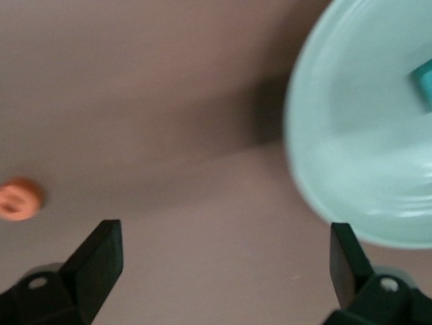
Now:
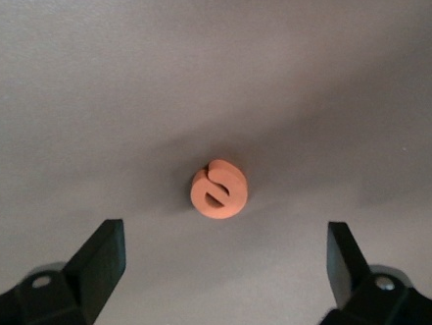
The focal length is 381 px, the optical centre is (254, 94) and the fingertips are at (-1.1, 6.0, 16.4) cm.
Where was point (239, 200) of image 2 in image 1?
[30, 209]
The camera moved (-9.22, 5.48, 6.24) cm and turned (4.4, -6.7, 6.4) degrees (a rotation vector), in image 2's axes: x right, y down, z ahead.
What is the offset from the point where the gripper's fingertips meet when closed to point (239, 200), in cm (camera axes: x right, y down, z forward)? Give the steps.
Match in image 1: (30, 209)
Lens distortion: small
Without the rotation = (30, 209) rotated by (-4.4, 6.7, -6.4) degrees = (96, 255)
Parallax in x = 96 - 239 = -143 px
Pixels from centre = 96 - 254 = -158 px
Depth = (focal length · move right - pixels from centre · move ahead) / parallax = (381 · (-9.22) - (-158) · 6.24) / (-143) = (-3512.82 - (-985.92)) / (-143) = -2526.9 / (-143) = 17.7 cm
Right of the camera = (x - centre x) · depth / focal length = (239 - 254) · 17.7 / 381 = -0.7 cm
Down from the camera = (y - centre y) · depth / focal length = (200 - 94) · 17.7 / 381 = 4.9 cm
From the fingertips = (right, down, depth) - fingertips = (-0.7, 4.9, 17.7) - (-1.1, 6.0, 16.4) = (0.4, -1.1, 1.3) cm
If I closed now, would that point be between the fingertips? maybe
